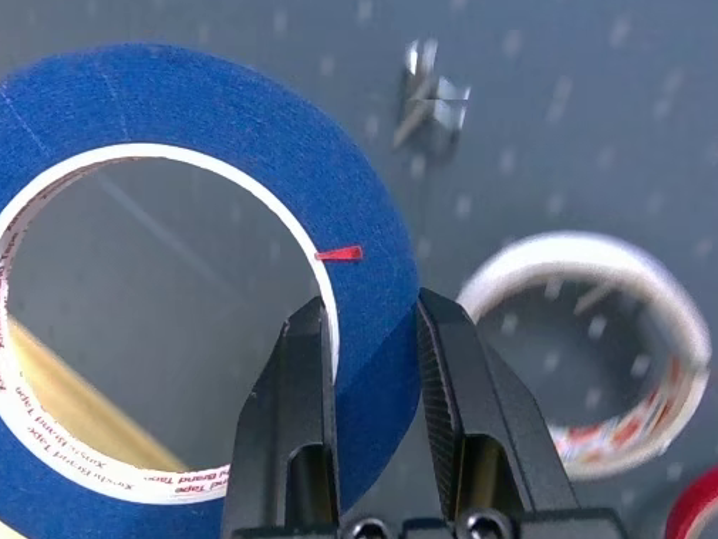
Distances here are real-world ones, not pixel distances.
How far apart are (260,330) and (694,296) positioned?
0.683 feet

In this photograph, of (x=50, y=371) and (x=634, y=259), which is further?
(x=50, y=371)

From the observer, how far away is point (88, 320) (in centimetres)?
33.8

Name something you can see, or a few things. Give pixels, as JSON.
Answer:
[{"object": "blue tape ring", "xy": [371, 209]}]

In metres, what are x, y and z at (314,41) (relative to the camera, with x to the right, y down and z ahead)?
(-0.018, -0.094, 0.230)

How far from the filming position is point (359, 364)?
12.0 cm

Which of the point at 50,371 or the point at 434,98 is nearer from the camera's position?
the point at 434,98

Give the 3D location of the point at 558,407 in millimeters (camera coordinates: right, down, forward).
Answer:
(97, 67, 274)

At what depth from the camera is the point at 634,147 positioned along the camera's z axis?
0.217 m

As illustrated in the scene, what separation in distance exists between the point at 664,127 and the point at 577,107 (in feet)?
0.106

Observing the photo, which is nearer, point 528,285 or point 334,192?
point 334,192

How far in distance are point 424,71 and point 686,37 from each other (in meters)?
0.093

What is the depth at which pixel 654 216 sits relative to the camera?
0.224m

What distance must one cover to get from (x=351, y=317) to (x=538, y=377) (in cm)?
18.0

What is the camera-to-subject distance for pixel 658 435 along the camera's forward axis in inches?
9.96

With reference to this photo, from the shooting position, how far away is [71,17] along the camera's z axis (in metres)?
0.255

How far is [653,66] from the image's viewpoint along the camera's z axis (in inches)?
8.14

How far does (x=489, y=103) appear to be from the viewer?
0.224 meters
